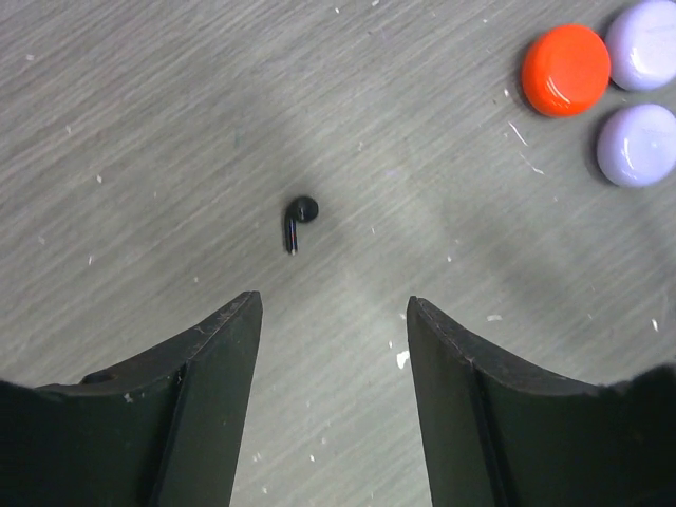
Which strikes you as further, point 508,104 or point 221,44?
point 508,104

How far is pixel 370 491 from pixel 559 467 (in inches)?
9.60

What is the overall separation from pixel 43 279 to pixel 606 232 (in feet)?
1.089

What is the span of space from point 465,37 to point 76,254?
241 millimetres

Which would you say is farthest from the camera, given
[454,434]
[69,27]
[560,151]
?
[560,151]

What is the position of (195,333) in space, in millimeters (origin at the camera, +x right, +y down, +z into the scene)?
(-36, 20, 103)

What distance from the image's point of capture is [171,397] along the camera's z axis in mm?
71

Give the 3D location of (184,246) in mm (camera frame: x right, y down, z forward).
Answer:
(-83, -5, 221)

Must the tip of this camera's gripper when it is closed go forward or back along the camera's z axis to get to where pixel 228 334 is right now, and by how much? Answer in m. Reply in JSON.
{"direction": "back", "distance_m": 0.043}

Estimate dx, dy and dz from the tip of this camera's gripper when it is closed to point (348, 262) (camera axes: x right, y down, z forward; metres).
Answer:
(0.008, -0.013, 0.089)

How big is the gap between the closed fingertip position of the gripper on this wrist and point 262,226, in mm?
93

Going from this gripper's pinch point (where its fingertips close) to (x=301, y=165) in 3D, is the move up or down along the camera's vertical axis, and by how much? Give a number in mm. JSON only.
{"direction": "up", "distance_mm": 66}

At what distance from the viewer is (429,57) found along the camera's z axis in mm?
229

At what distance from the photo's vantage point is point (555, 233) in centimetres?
25.9

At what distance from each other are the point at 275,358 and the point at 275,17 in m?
0.185

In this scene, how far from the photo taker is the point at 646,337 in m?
0.284

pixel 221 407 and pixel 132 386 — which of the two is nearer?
pixel 132 386

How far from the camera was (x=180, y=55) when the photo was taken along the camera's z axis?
0.207m

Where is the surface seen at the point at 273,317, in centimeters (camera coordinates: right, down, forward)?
(-3.7, 3.5, 23.6)

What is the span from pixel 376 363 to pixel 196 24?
210mm

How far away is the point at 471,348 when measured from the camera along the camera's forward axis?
0.094 meters

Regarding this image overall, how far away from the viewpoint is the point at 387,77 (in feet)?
0.745

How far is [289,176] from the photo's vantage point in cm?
22.6

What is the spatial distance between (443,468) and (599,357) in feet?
0.782

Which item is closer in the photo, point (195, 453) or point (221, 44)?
point (195, 453)

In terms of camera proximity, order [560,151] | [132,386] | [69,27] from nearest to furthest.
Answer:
[132,386]
[69,27]
[560,151]

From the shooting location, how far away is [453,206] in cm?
24.5
